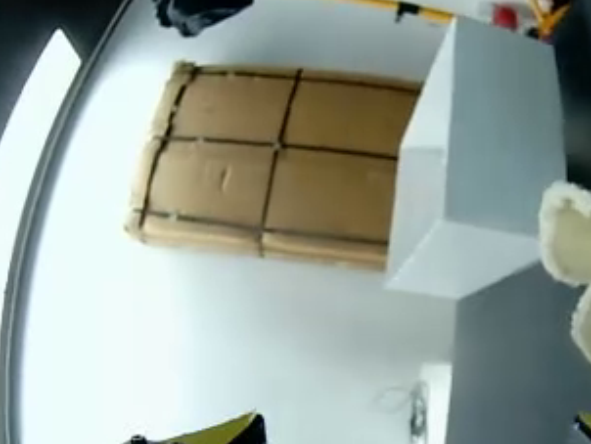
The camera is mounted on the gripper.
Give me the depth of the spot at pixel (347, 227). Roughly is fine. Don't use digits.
five feet

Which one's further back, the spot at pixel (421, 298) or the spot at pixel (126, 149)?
the spot at pixel (126, 149)

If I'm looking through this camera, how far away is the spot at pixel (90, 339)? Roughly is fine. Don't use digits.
five feet

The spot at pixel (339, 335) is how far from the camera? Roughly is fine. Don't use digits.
five feet

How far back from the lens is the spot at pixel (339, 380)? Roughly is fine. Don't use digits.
five feet

